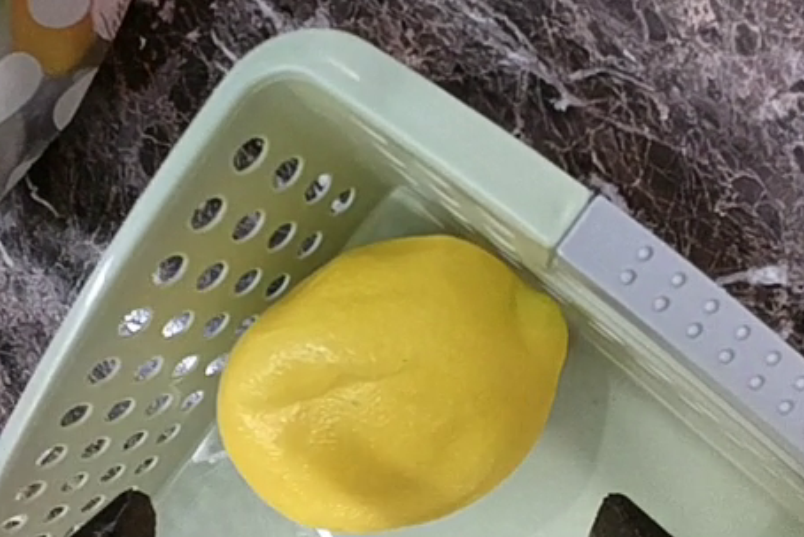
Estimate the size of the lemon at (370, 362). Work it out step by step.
Physical size: about 5.9 cm
Endpoints: (297, 289), (493, 486)
Size in pixels = sqrt((493 - 297)^2 + (486 - 289)^2) = 278 px
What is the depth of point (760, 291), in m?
0.146
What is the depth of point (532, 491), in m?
0.155
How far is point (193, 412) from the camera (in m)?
0.173
